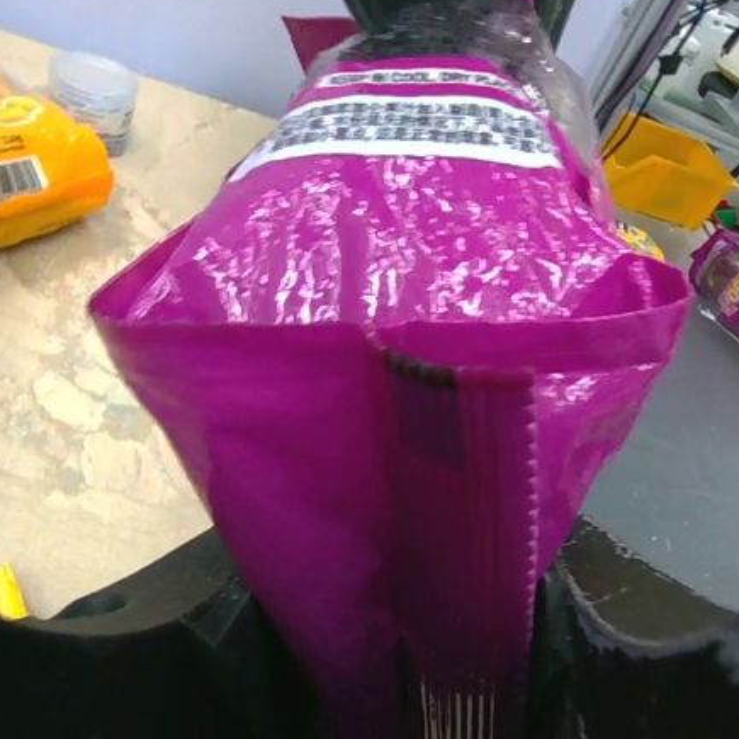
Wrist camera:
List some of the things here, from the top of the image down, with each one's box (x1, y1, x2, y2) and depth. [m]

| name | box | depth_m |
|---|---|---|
| small clear plastic container | [48, 51, 138, 156] | 0.513 |
| yellow plastic bin | [603, 114, 739, 229] | 0.867 |

